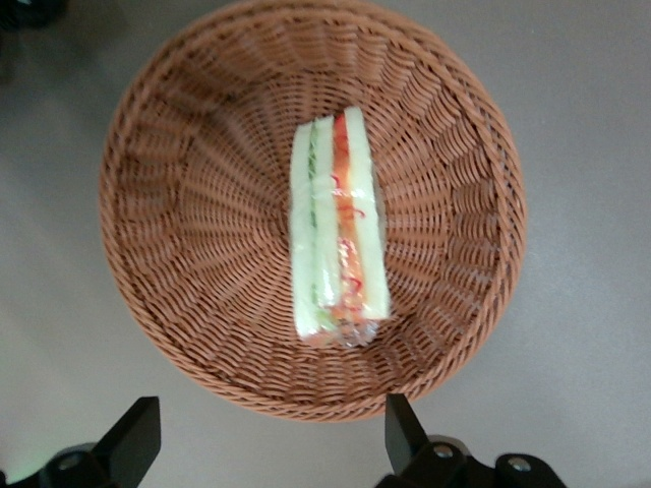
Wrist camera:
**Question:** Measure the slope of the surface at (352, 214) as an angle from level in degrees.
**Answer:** approx. 27°

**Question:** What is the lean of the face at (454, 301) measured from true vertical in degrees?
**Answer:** approx. 30°

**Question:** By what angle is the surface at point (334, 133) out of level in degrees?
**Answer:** approx. 50°

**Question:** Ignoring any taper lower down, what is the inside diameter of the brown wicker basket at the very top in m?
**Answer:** approx. 0.270 m

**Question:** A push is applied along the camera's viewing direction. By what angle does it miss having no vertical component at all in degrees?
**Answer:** approx. 74°

